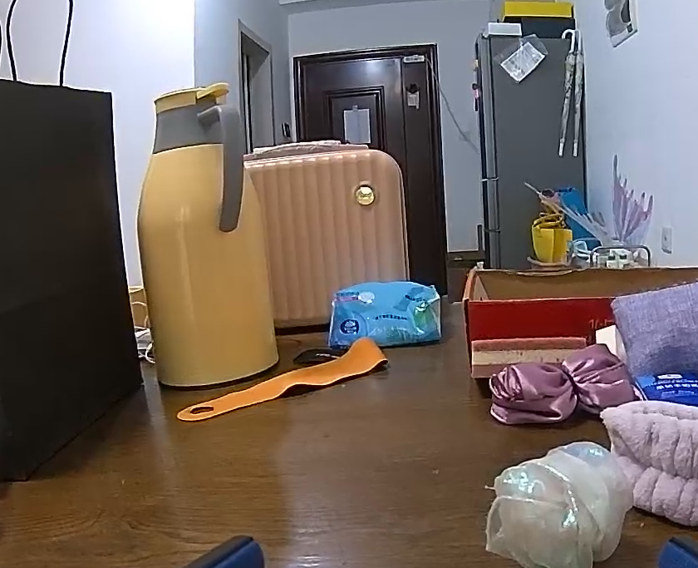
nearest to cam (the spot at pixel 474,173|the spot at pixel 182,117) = spot at pixel 182,117
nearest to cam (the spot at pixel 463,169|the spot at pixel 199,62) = spot at pixel 199,62
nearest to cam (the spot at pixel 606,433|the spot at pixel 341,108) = spot at pixel 606,433
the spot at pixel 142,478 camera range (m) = 0.42
